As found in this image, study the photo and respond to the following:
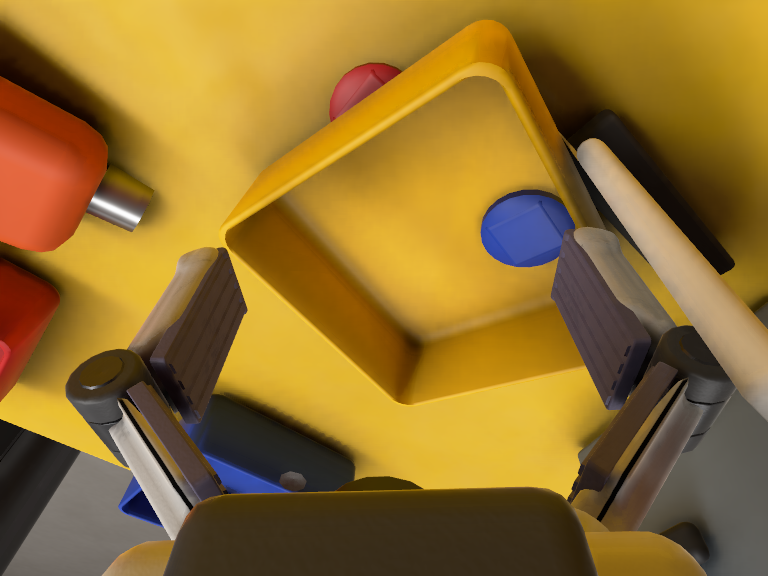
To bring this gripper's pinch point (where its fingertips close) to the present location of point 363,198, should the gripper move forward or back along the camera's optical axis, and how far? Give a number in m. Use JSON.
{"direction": "forward", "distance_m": 0.061}

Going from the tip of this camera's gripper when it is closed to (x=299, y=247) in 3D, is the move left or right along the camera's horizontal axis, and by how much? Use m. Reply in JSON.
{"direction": "left", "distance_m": 0.042}

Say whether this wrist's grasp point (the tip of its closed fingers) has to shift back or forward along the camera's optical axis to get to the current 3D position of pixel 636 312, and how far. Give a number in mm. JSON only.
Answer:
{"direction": "back", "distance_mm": 38}

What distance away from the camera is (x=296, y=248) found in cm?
20.6

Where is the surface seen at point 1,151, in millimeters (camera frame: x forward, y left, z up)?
(160, 136, 49)

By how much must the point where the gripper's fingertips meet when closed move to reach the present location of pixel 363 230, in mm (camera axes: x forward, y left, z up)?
(74, 13, 22)

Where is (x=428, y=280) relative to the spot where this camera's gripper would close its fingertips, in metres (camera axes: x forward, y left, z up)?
(0.088, -0.019, -0.002)

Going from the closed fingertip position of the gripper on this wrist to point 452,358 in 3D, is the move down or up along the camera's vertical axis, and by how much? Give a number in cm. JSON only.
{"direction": "down", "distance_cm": 4.2}

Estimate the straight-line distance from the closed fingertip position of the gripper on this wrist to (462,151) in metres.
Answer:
0.07

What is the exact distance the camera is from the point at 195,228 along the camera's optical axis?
223 millimetres

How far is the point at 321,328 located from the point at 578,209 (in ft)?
0.38

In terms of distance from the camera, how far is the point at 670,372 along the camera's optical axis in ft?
0.28

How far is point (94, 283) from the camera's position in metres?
0.25

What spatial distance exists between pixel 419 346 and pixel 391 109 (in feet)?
0.50

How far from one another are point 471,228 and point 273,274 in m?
0.09

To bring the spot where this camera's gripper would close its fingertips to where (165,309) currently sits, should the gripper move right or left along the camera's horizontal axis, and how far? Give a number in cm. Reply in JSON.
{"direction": "left", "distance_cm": 5.6}

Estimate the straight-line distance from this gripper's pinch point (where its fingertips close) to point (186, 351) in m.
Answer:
0.06

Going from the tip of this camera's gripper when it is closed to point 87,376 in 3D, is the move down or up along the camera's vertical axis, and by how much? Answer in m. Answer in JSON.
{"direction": "down", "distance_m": 0.024}

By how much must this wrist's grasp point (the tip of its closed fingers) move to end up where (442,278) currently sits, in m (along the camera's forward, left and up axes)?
(0.085, -0.026, -0.001)

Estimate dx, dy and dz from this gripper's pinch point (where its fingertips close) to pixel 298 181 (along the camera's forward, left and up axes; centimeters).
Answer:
(1.1, 3.1, 3.0)
